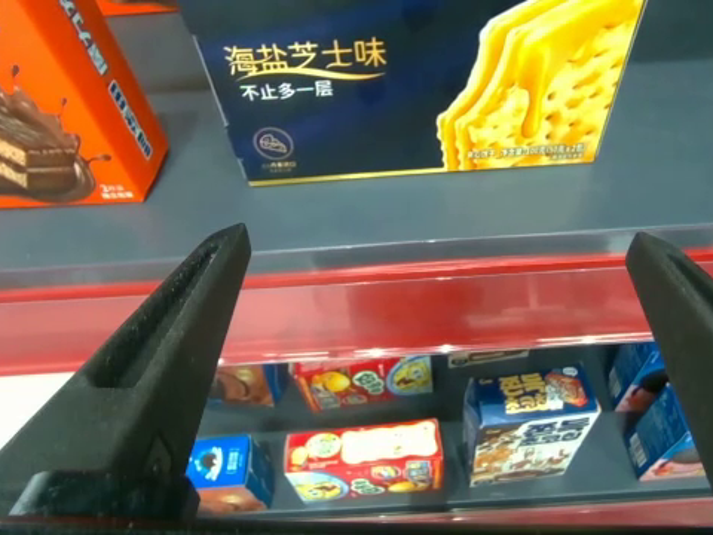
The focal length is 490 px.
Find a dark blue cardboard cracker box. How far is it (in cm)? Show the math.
Pixel: (422, 82)
Edge pixels: (214, 92), (615, 92)
Apparent size = 615 − 214 = 401 px
True size ≈ 19.9 cm
Distance from the camera = focal length × true size ÷ apparent size = 490 × 19.9 ÷ 401 = 24.3 cm
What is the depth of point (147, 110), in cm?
27.7
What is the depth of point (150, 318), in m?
0.09
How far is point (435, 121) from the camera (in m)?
0.25
